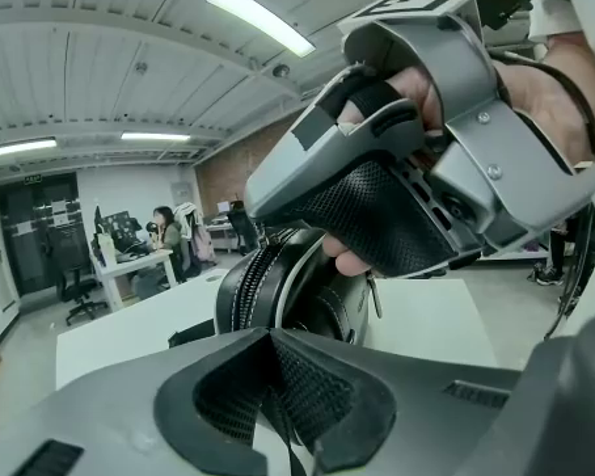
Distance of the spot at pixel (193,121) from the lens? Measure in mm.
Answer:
3112
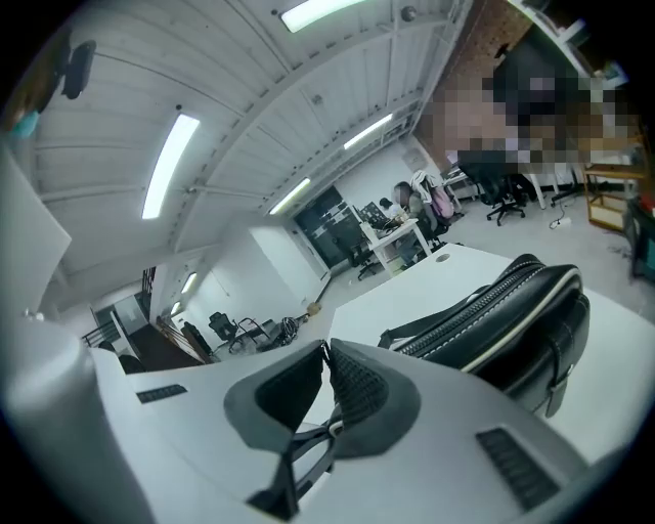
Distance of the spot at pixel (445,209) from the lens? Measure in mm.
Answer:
1634
